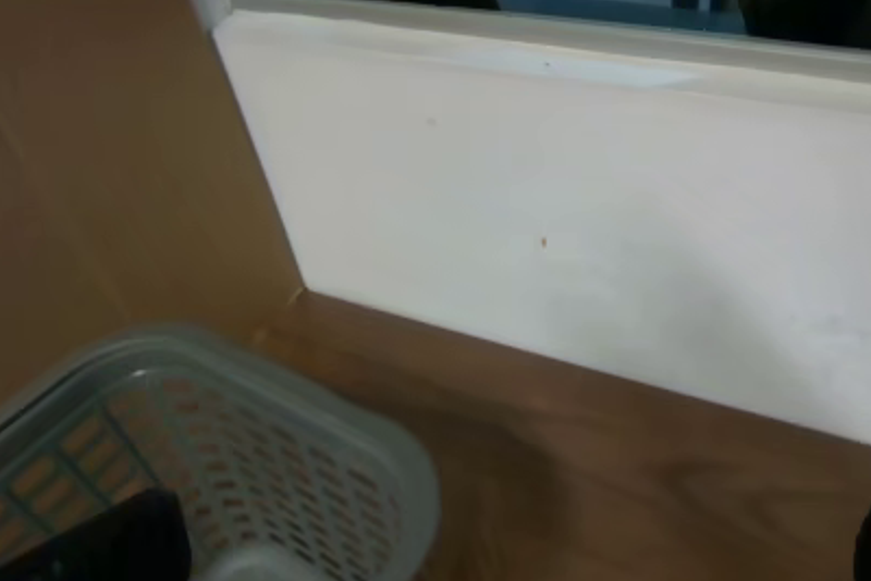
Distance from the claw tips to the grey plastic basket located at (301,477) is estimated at 44.9 cm.
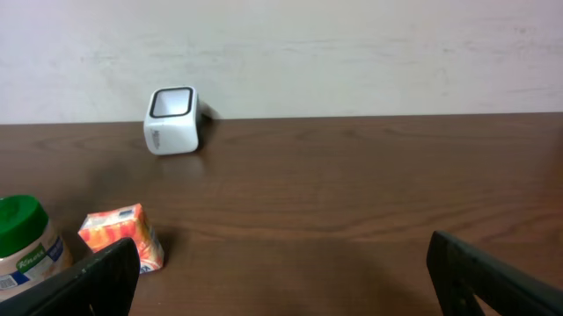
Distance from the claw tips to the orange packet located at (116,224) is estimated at 21.8 cm.
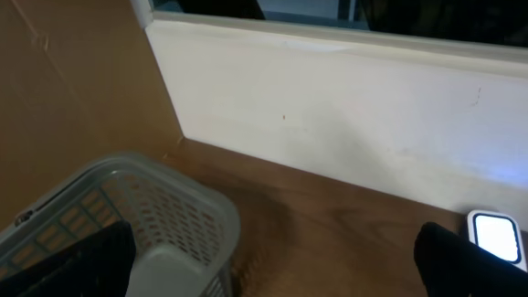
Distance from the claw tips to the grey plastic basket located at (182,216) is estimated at 44.9 cm.
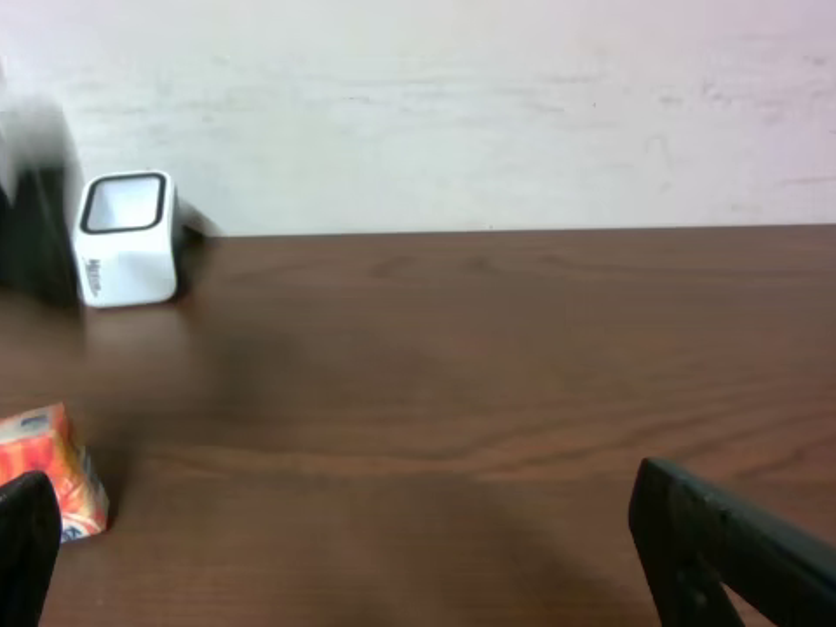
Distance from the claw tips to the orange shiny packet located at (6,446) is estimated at 22.0 cm.
